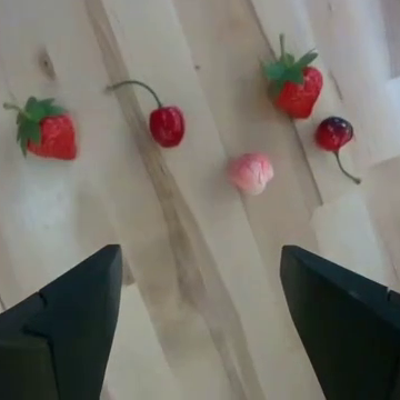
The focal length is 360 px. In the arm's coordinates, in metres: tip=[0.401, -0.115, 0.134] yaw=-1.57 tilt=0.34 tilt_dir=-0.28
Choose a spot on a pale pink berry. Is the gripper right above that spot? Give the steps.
Pale pink berry: pixel (251, 171)
Where the gripper would land: (172, 220)
Error right in the picture ≈ 0.048 m
Error up in the picture ≈ 0.033 m
Picture right, in the arm's axes = (cos(yaw), sin(yaw)) = (cos(-1.57), sin(-1.57)) = (0.001, -1.000)
Picture up, in the arm's axes = (-sin(yaw), cos(yaw)) = (1.000, 0.001)
Move = error right × picture right + error up × picture up = 0.048 × (0.001, -1.000) + 0.033 × (1.000, 0.001) = (0.033, -0.048) m
Target = tip + move = (0.401, -0.115) + (0.033, -0.048) = (0.434, -0.163) m
Length of the move = √(0.033² + (-0.048)²) = 0.058 m
Lined up (within 0.02 m)? 0.058 ≥ 0.02, so no
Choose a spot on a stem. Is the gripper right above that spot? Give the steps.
Stem: pixel (147, 87)
Where the gripper would land: (172, 220)
Error right in the picture ≈ -0.018 m
Error up in the picture ≈ 0.087 m
Picture right, in the arm's axes = (cos(yaw), sin(yaw)) = (cos(-1.57), sin(-1.57)) = (0.001, -1.000)
Picture up, in the arm's axes = (-sin(yaw), cos(yaw)) = (1.000, 0.001)
Move = error right × picture right + error up × picture up = -0.018 × (0.001, -1.000) + 0.087 × (1.000, 0.001) = (0.087, 0.018) m
Target = tip + move = (0.401, -0.115) + (0.087, 0.018) = (0.488, -0.097) m
Length of the move = √(0.087² + 0.018²) = 0.089 m
Lined up (within 0.02 m)? 0.089 ≥ 0.02, so no
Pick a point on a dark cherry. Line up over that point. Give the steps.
Dark cherry: pixel (333, 133)
Where the gripper would land: (172, 220)
Error right in the picture ≈ 0.106 m
Error up in the picture ≈ 0.059 m
Picture right, in the arm's axes = (cos(yaw), sin(yaw)) = (cos(-1.57), sin(-1.57)) = (0.001, -1.000)
Picture up, in the arm's axes = (-sin(yaw), cos(yaw)) = (1.000, 0.001)
Move = error right × picture right + error up × picture up = 0.106 × (0.001, -1.000) + 0.059 × (1.000, 0.001) = (0.059, -0.106) m
Target = tip + move = (0.401, -0.115) + (0.059, -0.106) = (0.460, -0.221) m
Length of the move = √(0.059² + (-0.106)²) = 0.121 m
Lined up to begin with (within 0.02 m)? 0.121 ≥ 0.02, so no
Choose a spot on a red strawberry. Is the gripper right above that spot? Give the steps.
Red strawberry: pixel (51, 133)
Where the gripper would land: (172, 220)
Error right in the picture ≈ -0.073 m
Error up in the picture ≈ 0.053 m
Picture right, in the arm's axes = (cos(yaw), sin(yaw)) = (cos(-1.57), sin(-1.57)) = (0.001, -1.000)
Picture up, in the arm's axes = (-sin(yaw), cos(yaw)) = (1.000, 0.001)
Move = error right × picture right + error up × picture up = -0.073 × (0.001, -1.000) + 0.053 × (1.000, 0.001) = (0.053, 0.073) m
Target = tip + move = (0.401, -0.115) + (0.053, 0.073) = (0.454, -0.042) m
Length of the move = √(0.053² + 0.073²) = 0.090 m
Lined up (within 0.02 m)? 0.090 ≥ 0.02, so no
